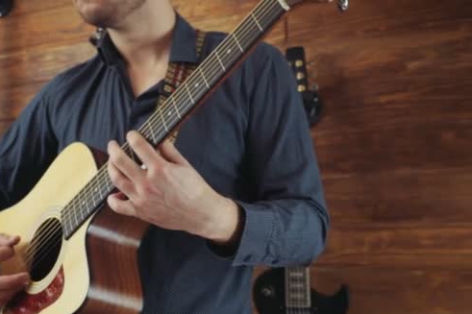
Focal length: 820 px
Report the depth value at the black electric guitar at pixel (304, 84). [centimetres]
Roughly 205.9 centimetres.
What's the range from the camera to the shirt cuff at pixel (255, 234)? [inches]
55.6 inches, roughly.
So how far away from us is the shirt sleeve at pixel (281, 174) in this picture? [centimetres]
Looks like 154.1 centimetres.
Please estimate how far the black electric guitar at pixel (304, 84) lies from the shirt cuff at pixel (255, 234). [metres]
Looks like 0.745 metres.
